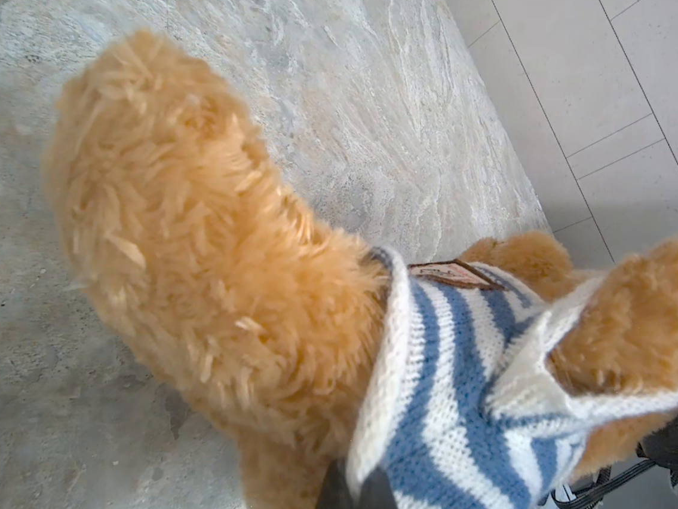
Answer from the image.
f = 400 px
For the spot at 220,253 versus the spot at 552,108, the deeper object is the spot at 552,108.
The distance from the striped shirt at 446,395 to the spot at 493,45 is 71 cm.
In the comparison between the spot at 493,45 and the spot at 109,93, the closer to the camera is the spot at 109,93.
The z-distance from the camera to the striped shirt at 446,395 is 10 cm.
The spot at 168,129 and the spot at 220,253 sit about 3 cm from each other.
